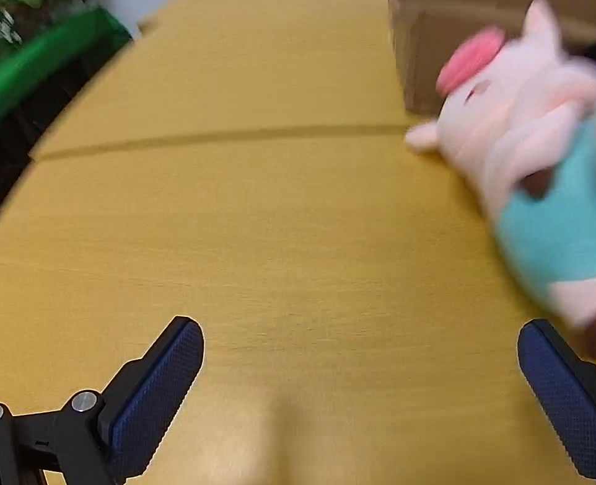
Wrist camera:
Q: Identify whichever of pixel (x=239, y=194) and pixel (x=437, y=461) lies farther from the camera.
A: Pixel (x=239, y=194).
Q: closest to cam between pixel (x=500, y=425) and pixel (x=408, y=89)?
A: Pixel (x=500, y=425), by the look of it.
Q: Need depth of pixel (x=375, y=168) from the camera. Measure in cm.
A: 24.1 centimetres from the camera.
Q: Which one's further back, pixel (x=49, y=154) or pixel (x=276, y=304)?
A: Pixel (x=49, y=154) is the farther one.
Q: Estimate the distance that separates pixel (x=500, y=425) and pixel (x=375, y=168). Measure in cm.
A: The distance is about 17.1 centimetres.
Q: Find the distance between pixel (x=49, y=154) and pixel (x=276, y=304). Measure in cm.
A: About 30.0 centimetres apart.
